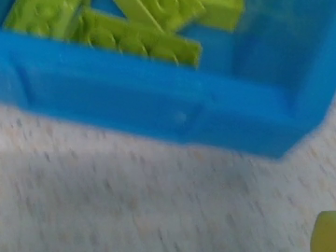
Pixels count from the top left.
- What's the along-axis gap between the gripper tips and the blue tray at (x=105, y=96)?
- 5.7 centimeters.
